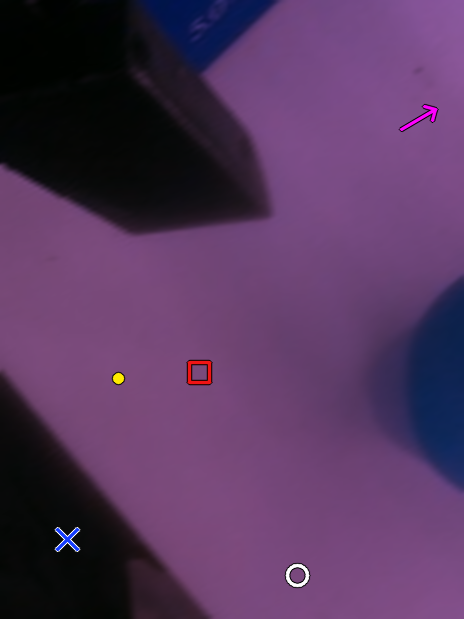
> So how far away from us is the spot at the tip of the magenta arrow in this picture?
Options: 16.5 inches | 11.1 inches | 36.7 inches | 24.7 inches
11.1 inches
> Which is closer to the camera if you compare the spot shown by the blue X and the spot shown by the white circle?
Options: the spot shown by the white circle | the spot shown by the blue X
the spot shown by the white circle
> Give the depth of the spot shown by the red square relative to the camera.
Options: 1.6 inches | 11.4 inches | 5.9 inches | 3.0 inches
11.4 inches
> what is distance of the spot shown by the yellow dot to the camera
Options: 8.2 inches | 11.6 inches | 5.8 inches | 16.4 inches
11.6 inches
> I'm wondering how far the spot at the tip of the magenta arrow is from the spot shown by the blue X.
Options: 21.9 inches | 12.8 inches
12.8 inches
